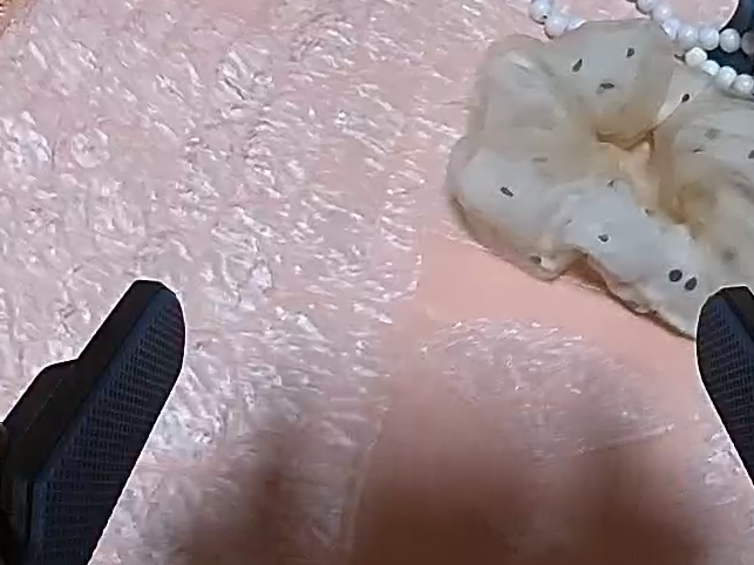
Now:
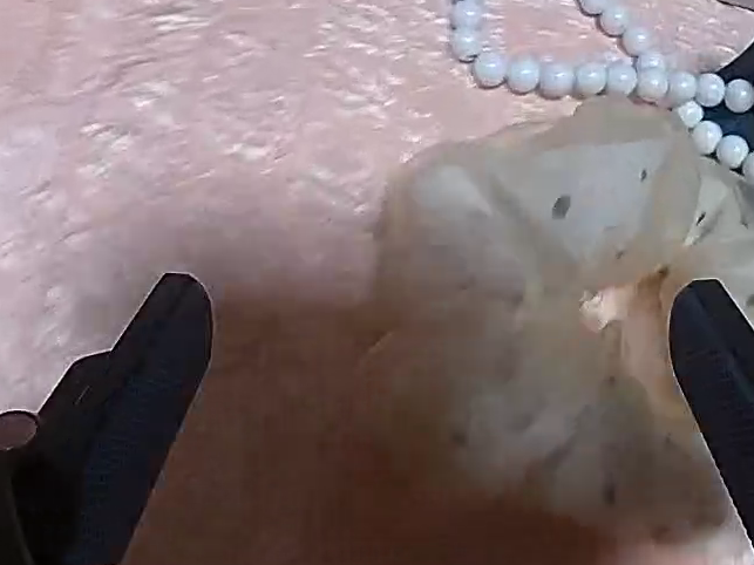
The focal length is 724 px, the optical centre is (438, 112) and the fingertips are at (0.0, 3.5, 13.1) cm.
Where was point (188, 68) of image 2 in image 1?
[359, 15]
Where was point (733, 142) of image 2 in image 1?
[726, 70]
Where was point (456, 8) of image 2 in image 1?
out of view
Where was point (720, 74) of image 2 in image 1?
[718, 29]
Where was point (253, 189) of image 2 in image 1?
[396, 80]
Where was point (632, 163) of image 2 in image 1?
[622, 43]
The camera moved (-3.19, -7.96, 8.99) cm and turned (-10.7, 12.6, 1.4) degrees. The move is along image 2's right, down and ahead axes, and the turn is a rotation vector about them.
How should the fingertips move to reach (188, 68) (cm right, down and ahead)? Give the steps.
Match in image 1: (359, 15)
Lens distortion: small
Without the rotation = (359, 15) rotated by (10.7, -12.6, -1.4) degrees = (179, -133)
Disparity in y = -133 - 68 = -201 px
Pixels from centre = -133 - 112 = -245 px
Depth = (focal length · move down - pixels from centre · move ahead) / disparity = (724 · (-7.96) - (-245) · 8.99) / (-201) = (-5763.04 - (-2202.55)) / (-201) = -3560.49 / (-201) = 17.7 cm
Right of the camera ≈ -6.4 cm
Down from the camera ≈ -1.1 cm
Offset = (right, down, depth) - fingertips = (-6.4, -1.1, 17.7) - (0.0, 3.5, 13.1) = (-6.4, -4.6, 4.6) cm
Would the fingertips close on that exact spot? no
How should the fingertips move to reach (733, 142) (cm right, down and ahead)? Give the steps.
Match in image 1: (726, 70)
Lens distortion: significant, but it mostly cancels in the depth
Without the rotation = (726, 70) rotated by (10.7, -12.6, -1.4) degrees = (556, -68)
Disparity in y = -68 - 142 = -210 px
Pixels from centre = -68 - 112 = -180 px
Depth = (focal length · move down - pixels from centre · move ahead) / disparity = (724 · (-7.96) - (-180) · 8.99) / (-210) = (-5763.04 - (-1618.2)) / (-210) = -4144.84 / (-210) = 19.7 cm
Right of the camera ≈ 8.5 cm
Down from the camera ≈ 0.9 cm
Offset = (right, down, depth) - fingertips = (8.5, 0.9, 19.7) - (0.0, 3.5, 13.1) = (8.5, -2.6, 6.6) cm
Would the fingertips close on that exact spot? no
